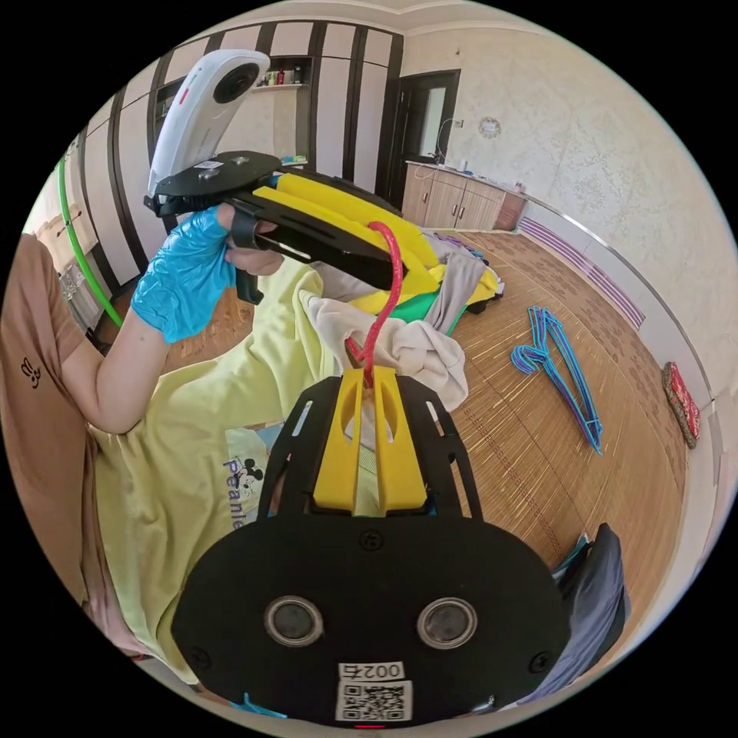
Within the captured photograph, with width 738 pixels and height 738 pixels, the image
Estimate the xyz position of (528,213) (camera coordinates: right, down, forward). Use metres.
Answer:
(1.490, -1.510, 1.375)

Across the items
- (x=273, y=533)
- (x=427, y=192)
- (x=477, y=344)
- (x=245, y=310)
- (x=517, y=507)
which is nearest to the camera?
(x=273, y=533)

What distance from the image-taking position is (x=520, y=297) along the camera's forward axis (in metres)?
0.737

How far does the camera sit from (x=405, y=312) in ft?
1.666

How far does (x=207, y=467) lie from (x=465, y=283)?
698mm

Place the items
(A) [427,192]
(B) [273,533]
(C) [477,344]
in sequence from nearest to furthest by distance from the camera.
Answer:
1. (B) [273,533]
2. (C) [477,344]
3. (A) [427,192]

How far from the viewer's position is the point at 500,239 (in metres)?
1.263

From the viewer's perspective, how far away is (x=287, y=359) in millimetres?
388

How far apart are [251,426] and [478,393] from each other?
0.458m

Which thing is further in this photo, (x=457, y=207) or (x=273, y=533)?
(x=457, y=207)

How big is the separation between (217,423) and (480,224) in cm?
222.4

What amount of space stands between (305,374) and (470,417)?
33.0cm

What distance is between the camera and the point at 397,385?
104mm

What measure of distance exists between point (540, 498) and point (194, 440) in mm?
645

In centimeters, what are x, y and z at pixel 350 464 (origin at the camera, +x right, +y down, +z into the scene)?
(-0.7, 3.1, 7.0)

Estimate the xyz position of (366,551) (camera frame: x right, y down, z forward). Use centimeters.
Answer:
(-0.1, 4.4, 4.2)

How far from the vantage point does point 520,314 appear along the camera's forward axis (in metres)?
0.654

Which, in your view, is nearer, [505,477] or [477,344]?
[505,477]

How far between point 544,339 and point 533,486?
0.431 metres

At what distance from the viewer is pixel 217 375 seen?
13.87 inches

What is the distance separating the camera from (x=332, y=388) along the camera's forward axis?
0.333 feet

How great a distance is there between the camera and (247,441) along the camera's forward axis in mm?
323

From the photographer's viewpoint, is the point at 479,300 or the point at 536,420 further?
the point at 479,300
